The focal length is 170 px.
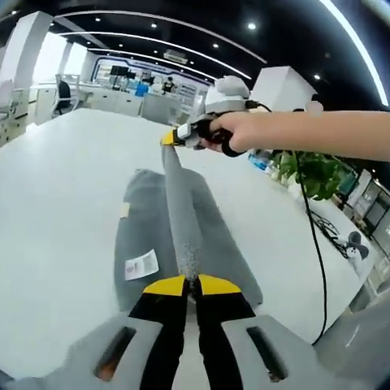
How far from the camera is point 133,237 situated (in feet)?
0.781

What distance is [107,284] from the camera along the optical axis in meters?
0.162

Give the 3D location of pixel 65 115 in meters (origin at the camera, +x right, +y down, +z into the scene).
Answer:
(-0.648, -0.401, 0.607)

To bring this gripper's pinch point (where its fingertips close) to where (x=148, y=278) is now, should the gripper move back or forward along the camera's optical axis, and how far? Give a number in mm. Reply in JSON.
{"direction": "forward", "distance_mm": 68}

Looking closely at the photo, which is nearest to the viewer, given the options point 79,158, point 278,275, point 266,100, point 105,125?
point 278,275

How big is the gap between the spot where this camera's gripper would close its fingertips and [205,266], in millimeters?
131

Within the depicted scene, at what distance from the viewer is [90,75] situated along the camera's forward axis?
434.0 centimetres

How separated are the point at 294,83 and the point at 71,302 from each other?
393.1 cm

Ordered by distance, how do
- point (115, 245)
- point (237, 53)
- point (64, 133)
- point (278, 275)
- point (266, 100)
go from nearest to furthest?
point (115, 245) → point (278, 275) → point (64, 133) → point (266, 100) → point (237, 53)

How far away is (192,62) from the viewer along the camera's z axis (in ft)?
15.754

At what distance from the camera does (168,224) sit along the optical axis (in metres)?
0.292

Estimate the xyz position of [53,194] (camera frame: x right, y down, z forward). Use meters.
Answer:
(-0.252, -0.004, 0.229)

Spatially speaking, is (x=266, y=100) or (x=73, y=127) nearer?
(x=73, y=127)

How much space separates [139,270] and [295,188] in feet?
2.731

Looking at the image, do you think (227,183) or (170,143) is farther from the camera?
(227,183)

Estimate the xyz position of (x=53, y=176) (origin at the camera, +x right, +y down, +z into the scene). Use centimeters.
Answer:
(-28.8, -3.9, 26.1)

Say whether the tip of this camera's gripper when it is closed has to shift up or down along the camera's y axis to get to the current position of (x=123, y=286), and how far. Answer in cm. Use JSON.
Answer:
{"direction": "down", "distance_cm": 5.4}

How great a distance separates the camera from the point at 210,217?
1.164 ft

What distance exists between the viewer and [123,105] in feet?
7.064

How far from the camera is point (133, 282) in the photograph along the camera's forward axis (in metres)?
0.180

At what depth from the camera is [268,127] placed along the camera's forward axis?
0.189 meters

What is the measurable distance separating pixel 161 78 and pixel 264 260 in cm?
652.4

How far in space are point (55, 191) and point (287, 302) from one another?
45.5cm

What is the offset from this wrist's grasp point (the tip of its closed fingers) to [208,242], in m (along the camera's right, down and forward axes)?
(0.023, 0.029, 0.166)

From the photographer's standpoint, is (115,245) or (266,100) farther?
(266,100)

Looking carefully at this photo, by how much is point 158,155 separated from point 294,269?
50.4cm

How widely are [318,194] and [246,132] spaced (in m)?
0.674
